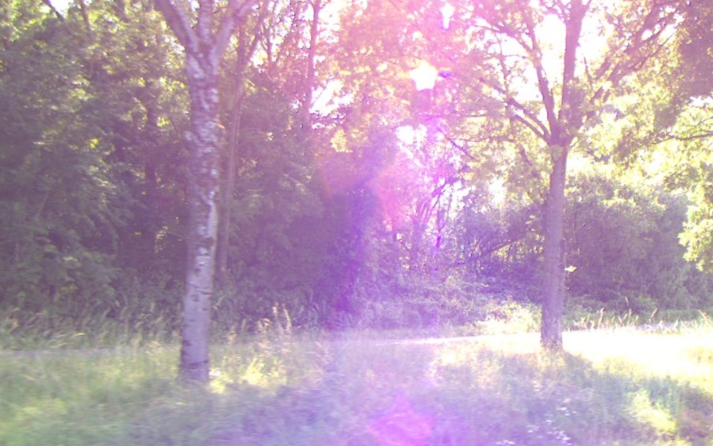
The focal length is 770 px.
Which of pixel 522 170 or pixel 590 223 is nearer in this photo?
pixel 522 170

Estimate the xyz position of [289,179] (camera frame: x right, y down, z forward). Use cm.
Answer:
(-216, -135, 2633)

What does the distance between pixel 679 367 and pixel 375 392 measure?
592cm

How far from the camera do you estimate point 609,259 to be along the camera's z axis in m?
39.3

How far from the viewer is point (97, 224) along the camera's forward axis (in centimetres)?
2389

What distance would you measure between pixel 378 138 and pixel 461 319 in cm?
655

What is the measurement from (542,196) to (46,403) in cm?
1265

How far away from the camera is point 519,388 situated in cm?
881

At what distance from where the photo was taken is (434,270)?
34.6 metres

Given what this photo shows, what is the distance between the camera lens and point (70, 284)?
19.1 m

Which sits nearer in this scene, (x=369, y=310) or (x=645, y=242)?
(x=369, y=310)

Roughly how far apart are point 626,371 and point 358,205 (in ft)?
44.2

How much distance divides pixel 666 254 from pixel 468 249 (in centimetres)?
1730

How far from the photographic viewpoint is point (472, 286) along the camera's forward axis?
3334cm

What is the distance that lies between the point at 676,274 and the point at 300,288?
29706 mm

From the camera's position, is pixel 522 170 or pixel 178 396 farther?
pixel 522 170

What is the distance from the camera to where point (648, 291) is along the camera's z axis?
43.8 metres

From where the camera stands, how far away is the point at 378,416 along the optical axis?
794cm

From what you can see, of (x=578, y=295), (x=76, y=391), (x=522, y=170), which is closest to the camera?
(x=76, y=391)

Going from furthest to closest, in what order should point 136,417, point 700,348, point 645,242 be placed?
point 645,242
point 700,348
point 136,417

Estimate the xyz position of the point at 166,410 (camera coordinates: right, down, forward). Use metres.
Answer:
(-1.84, 1.75, 7.64)

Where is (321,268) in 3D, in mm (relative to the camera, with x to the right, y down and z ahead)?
(-1063, 1392, 24426)

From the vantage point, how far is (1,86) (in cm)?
1849
